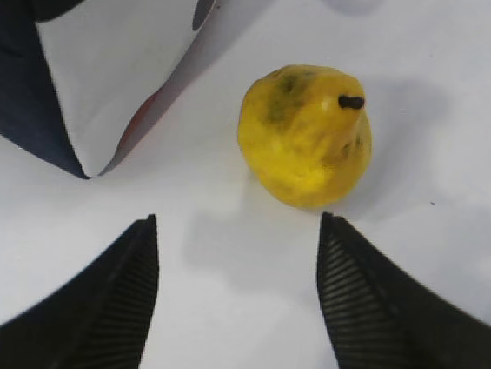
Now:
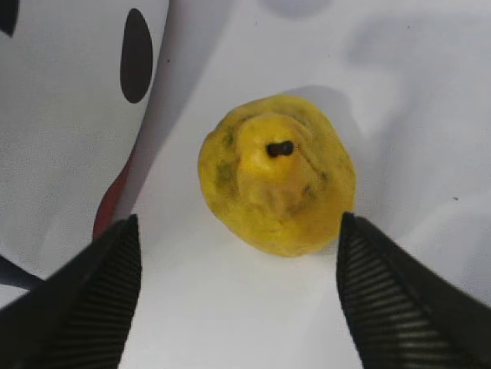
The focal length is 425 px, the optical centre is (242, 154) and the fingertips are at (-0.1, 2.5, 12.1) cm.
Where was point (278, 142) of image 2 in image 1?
[350, 96]
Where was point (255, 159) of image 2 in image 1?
[324, 104]
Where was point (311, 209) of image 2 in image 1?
[339, 166]
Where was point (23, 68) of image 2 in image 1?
out of view
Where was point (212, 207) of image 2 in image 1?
[243, 143]
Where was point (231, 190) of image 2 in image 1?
[277, 129]
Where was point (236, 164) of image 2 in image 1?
[294, 107]
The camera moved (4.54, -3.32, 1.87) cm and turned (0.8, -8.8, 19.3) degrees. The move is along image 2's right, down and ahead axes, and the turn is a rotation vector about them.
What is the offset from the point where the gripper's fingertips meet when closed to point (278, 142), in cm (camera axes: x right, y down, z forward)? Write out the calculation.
Same point in image 1: (350, 96)
Lens distortion: small
Without the rotation = (350, 96) rotated by (-0.8, 8.8, -19.3) degrees = (395, 54)
Parallax in x = 395 − 278 = 117 px
Pixels from centre = 395 − 242 = 153 px
Depth = (focal length × move right − pixels from centre × move ahead) / parallax = (425 × 4.54 − 153 × 1.87) / 117 = (1929.5 − 286.11) / 117 = 1643.39 / 117 = 14.0 cm
Right of the camera = (x − centre x) × depth / focal length = (278 − 242) × 14.0 / 425 = 1.2 cm
Down from the camera = (y − centre y) × depth / focal length = (142 − 154) × 14.0 / 425 = -0.4 cm
From the fingertips = (right, down, depth) − fingertips = (1.2, -0.4, 14.0) − (-0.1, 2.5, 12.1) = (1.3, -2.9, 1.9) cm
Is that point where the fingertips would close? no
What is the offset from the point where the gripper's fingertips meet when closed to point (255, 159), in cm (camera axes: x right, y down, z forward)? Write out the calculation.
Same point in image 1: (324, 104)
Lens distortion: small
Without the rotation = (324, 104) rotated by (-0.8, 8.8, -19.3) degrees = (371, 72)
Parallax in x = 371 − 255 = 116 px
Pixels from centre = 371 − 242 = 129 px
Depth = (focal length × move right − pixels from centre × move ahead) / parallax = (425 × 4.54 − 129 × 1.87) / 116 = (1929.5 − 241.23) / 116 = 1688.27 / 116 = 14.6 cm
Right of the camera = (x − centre x) × depth / focal length = (255 − 242) × 14.6 / 425 = 0.4 cm
Down from the camera = (y − centre y) × depth / focal length = (159 − 154) × 14.6 / 425 = 0.2 cm
From the fingertips = (right, down, depth) − fingertips = (0.4, 0.2, 14.6) − (-0.1, 2.5, 12.1) = (0.5, -2.3, 2.5) cm
Is that point where the fingertips would close? no
